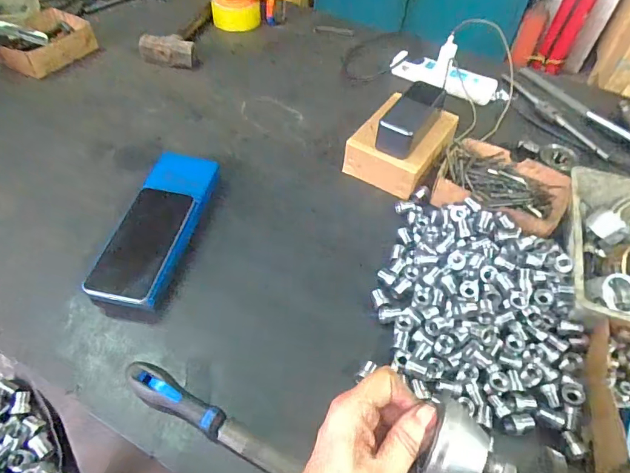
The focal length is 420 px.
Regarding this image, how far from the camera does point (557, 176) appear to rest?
63.7 centimetres

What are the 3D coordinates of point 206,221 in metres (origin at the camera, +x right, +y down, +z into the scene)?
(-0.152, -0.022, 0.589)

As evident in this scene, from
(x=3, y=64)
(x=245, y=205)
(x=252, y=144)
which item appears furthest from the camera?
(x=3, y=64)

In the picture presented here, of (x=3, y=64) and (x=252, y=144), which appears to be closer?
(x=252, y=144)

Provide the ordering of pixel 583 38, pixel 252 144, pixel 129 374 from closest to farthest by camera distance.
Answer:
pixel 129 374 → pixel 252 144 → pixel 583 38

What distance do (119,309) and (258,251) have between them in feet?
0.616

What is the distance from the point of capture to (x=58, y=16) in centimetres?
93.3

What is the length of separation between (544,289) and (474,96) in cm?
46.2

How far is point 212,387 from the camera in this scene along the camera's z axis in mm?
447

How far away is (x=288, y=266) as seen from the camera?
1.900 feet

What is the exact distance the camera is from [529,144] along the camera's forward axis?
71.1cm

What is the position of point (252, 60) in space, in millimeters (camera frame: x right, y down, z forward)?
(-135, -378, 911)

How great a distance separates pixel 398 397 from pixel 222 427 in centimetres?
20.8

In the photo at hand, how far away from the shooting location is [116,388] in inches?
17.27

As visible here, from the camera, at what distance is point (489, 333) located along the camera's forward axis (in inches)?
19.04

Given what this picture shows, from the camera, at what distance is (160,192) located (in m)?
0.549

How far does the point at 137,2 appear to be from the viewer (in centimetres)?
107.4

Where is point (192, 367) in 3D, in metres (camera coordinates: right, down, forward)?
(-0.134, 0.143, 0.459)

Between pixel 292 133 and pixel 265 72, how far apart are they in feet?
0.687

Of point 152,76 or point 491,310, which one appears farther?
point 152,76

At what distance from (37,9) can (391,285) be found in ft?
3.381

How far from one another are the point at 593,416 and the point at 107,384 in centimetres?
50.6
